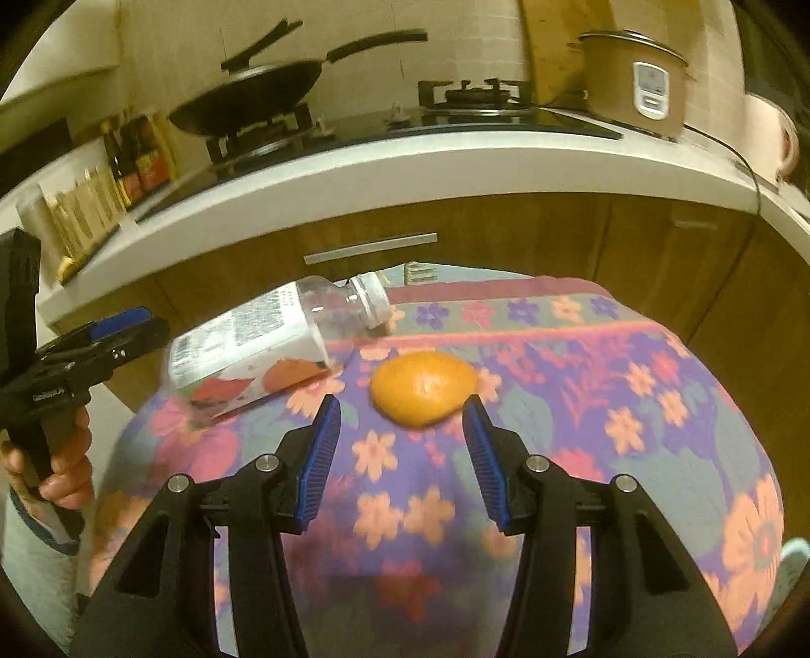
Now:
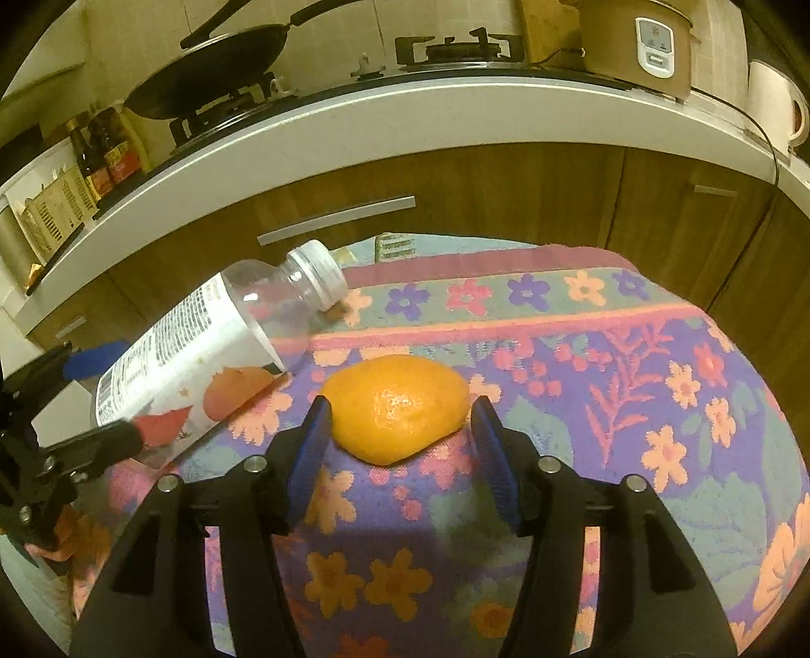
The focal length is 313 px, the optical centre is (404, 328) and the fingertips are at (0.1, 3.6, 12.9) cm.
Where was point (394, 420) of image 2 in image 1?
[427, 392]
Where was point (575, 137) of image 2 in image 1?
[571, 187]
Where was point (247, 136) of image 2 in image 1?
[294, 174]
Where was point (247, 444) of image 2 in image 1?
[294, 415]
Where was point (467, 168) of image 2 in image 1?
[480, 211]
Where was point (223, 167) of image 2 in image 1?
[271, 197]
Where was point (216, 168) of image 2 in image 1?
[265, 197]
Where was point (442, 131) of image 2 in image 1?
[460, 180]
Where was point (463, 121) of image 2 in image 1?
[478, 174]
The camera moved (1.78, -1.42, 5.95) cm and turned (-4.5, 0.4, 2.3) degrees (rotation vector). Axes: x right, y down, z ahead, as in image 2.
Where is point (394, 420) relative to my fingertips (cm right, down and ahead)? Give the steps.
Same point in image 1: (427, 392)
Lens distortion: small
Corrected for the turn = (427, 392) rotated by (4.5, -0.4, -2.3) degrees = (427, 366)
Shift in y = 366 − 420 = -54 px
Pixels from centre = 366 − 328 = 38 px
Depth = (focal length × move down − pixels from centre × move ahead) / shift = (313 × (-1.42) − 38 × 5.95) / (-54) = (-444.46 − 226.1) / (-54) = -670.56 / (-54) = 12.4 cm
Right of the camera = (x − centre x) × depth / focal length = (394 − 404) × 12.4 / 313 = -0.4 cm
Down from the camera = (y − centre y) × depth / focal length = (420 − 328) × 12.4 / 313 = 3.6 cm
From the fingertips = (right, down, depth) − fingertips = (-0.4, 3.6, 12.4) − (0.1, 3.6, 12.9) = (-0.5, 0.0, -0.5) cm
Between the fingers? yes
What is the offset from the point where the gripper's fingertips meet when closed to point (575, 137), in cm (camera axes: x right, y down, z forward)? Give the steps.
Same point in image 1: (571, 187)
Lens distortion: too large to triangulate
Estimated depth ≈ 20.1 cm
Right of the camera ≈ 14.7 cm
Down from the camera ≈ -16.4 cm
From the fingertips = (right, down, depth) − fingertips = (14.7, -16.4, 20.1) − (0.1, 3.6, 12.9) = (14.6, -20.0, 7.2) cm
Between the fingers? no
